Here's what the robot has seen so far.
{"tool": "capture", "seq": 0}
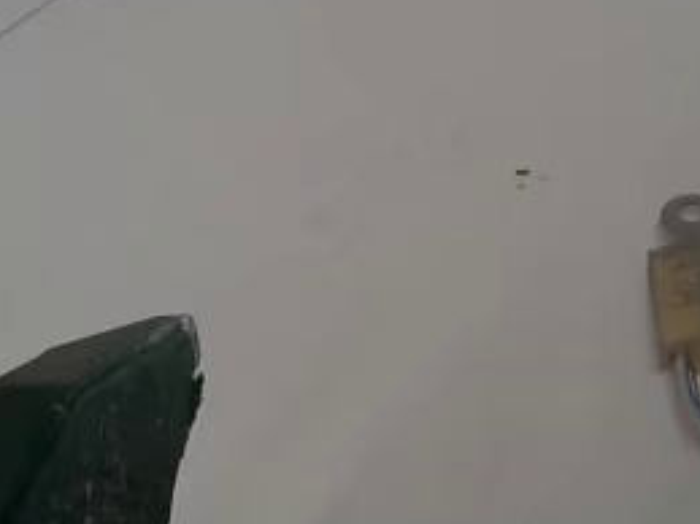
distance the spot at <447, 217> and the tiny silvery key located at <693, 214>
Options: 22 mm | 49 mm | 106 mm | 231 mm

49 mm

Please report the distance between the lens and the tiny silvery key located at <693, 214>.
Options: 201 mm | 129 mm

201 mm

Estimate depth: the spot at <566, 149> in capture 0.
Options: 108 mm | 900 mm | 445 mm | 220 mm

220 mm

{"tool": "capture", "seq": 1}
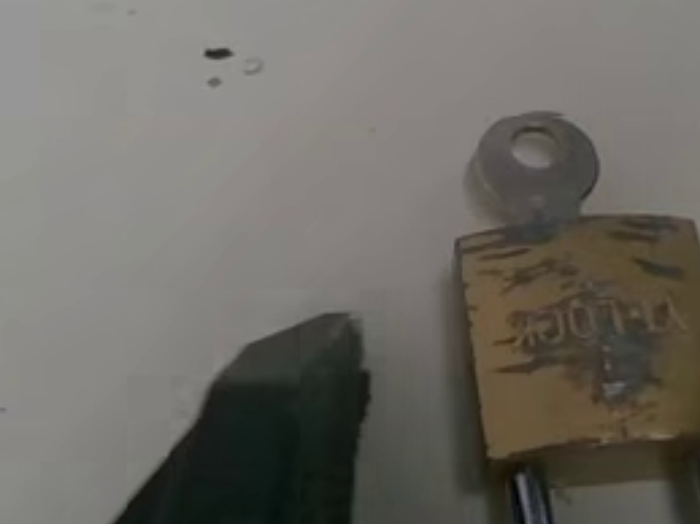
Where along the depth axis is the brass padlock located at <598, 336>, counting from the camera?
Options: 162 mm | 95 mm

95 mm

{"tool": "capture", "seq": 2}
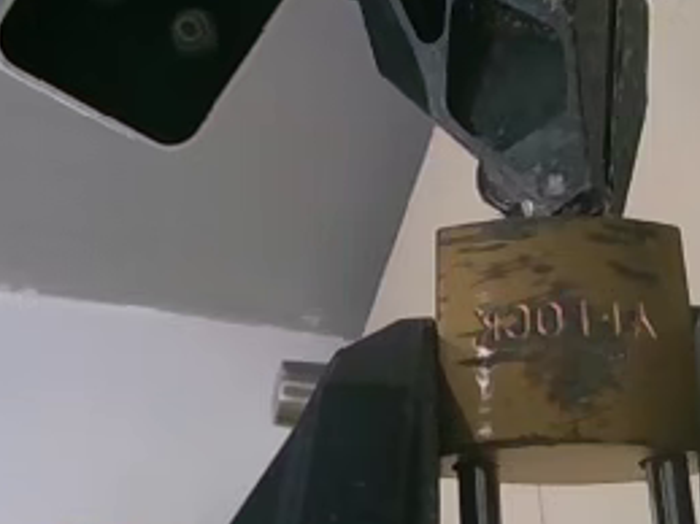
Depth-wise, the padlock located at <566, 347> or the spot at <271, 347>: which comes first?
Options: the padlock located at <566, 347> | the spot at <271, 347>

the padlock located at <566, 347>

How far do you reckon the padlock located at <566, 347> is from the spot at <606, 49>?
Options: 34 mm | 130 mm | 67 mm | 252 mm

34 mm

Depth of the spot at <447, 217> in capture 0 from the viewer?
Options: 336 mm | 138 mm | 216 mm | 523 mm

216 mm

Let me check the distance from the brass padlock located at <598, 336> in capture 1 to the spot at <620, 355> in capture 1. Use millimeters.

3 mm

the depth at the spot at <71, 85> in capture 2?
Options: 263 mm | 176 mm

176 mm

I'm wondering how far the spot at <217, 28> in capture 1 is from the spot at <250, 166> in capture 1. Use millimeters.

21 mm

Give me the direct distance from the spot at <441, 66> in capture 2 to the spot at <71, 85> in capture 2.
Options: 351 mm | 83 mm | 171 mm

83 mm

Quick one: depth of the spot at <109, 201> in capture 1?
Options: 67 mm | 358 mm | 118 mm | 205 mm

118 mm

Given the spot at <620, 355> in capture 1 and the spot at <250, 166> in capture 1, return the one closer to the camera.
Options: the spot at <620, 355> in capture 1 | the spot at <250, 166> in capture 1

the spot at <620, 355> in capture 1

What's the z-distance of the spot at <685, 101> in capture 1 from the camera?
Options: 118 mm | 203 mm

118 mm

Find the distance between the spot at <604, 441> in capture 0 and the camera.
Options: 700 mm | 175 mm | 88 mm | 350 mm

175 mm

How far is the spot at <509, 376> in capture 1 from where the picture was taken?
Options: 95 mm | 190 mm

95 mm

